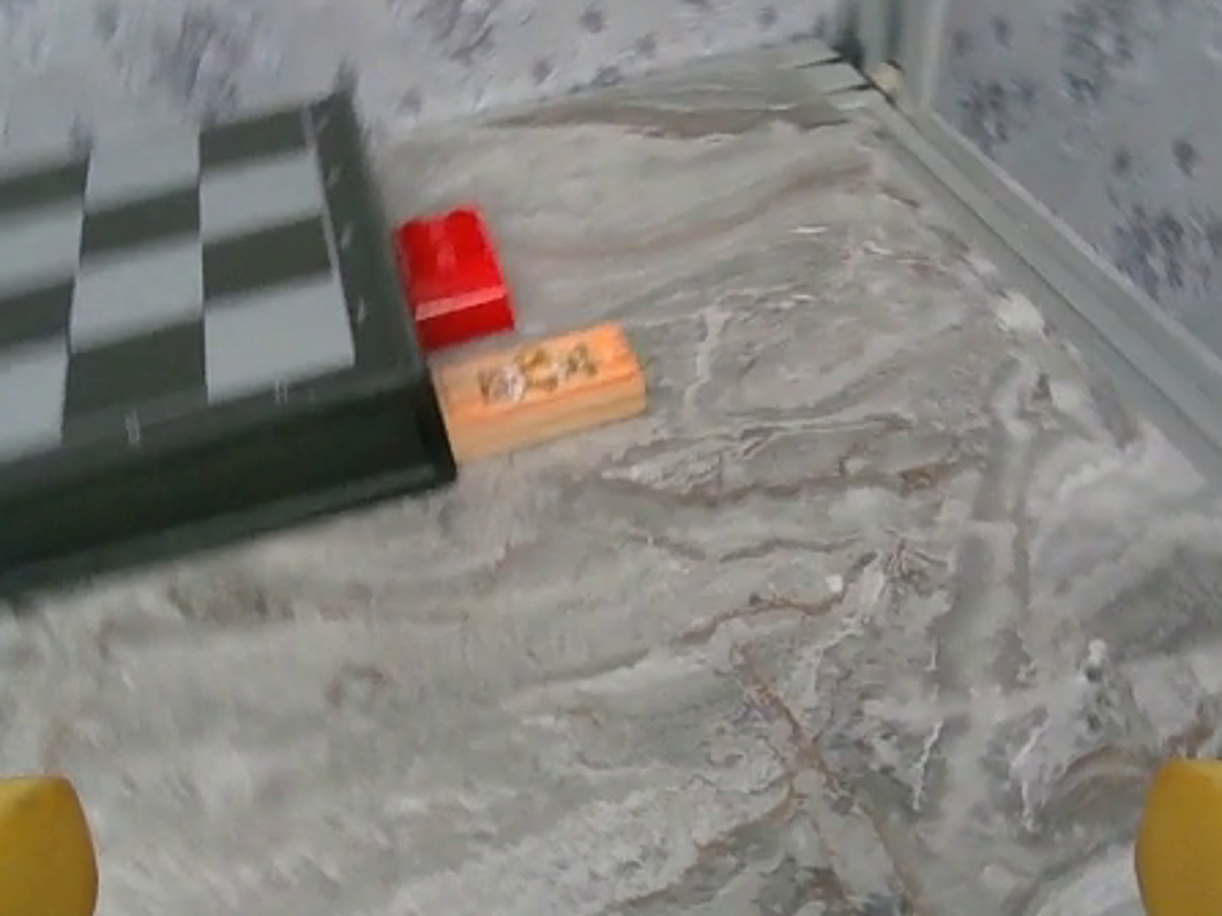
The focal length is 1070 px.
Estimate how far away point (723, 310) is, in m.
0.360
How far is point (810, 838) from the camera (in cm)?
22.9
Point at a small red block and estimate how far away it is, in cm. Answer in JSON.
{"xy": [455, 274], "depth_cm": 35.7}
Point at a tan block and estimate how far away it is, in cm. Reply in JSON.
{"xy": [542, 386], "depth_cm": 32.2}
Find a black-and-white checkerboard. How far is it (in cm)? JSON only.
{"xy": [25, 365], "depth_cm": 30.7}
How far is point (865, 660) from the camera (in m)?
0.259
